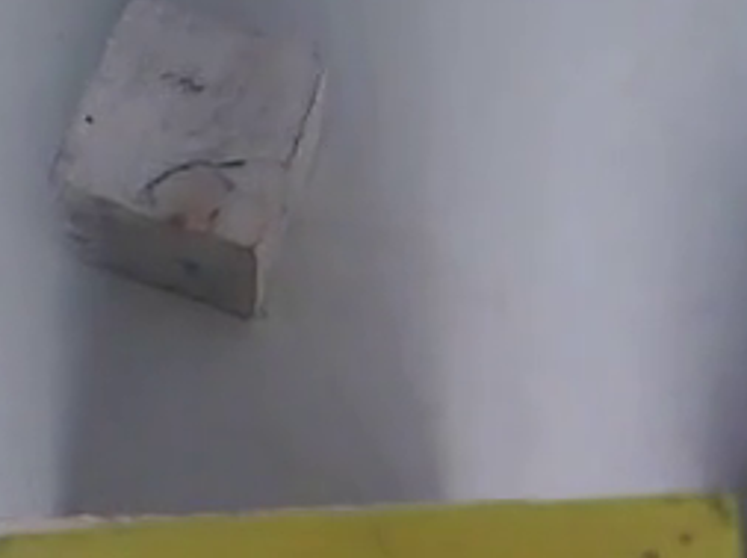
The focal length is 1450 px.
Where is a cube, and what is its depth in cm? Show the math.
Pixel: (184, 160)
Edge pixels: (143, 282), (229, 28)
Apparent size = sqrt((229 - 143)**2 + (282 - 28)**2) = 268 px
Physical size ~ 5.1 cm
Distance = focal length * physical size / apparent size = 1450 * 5.1 / 268 = 27.6 cm
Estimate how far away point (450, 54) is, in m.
0.31
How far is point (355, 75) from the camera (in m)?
0.31
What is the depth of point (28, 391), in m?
0.29
